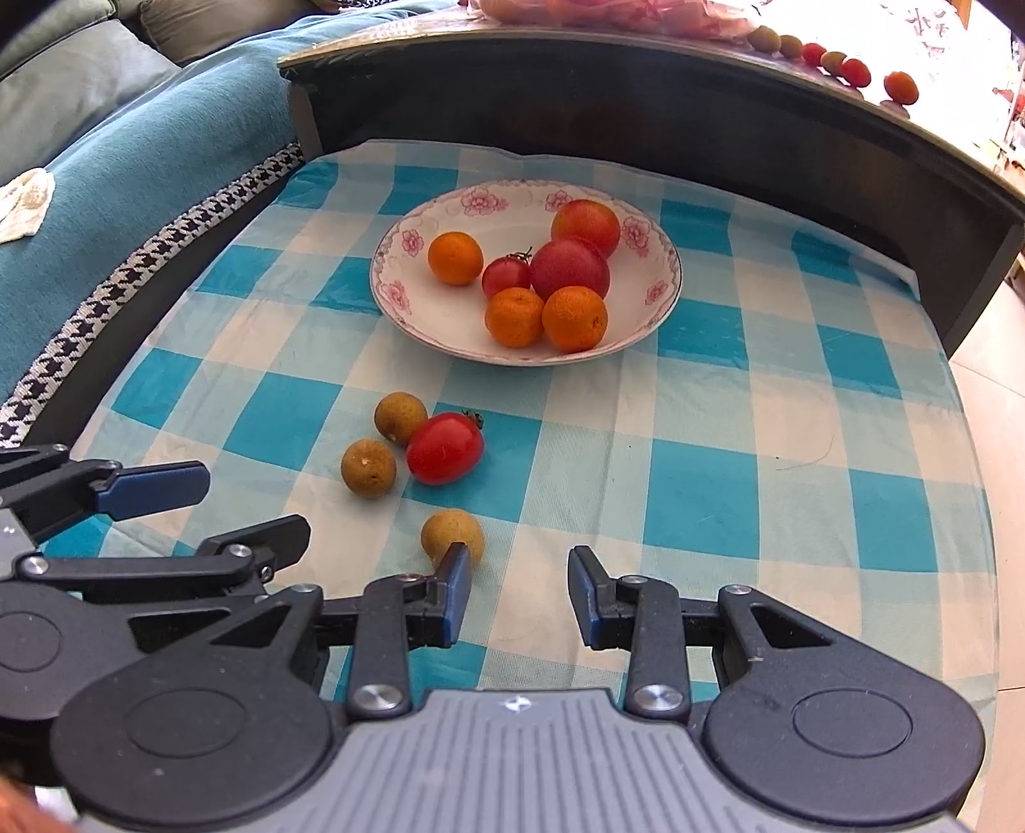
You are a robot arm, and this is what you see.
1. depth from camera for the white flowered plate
0.273 m
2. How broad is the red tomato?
0.035 m
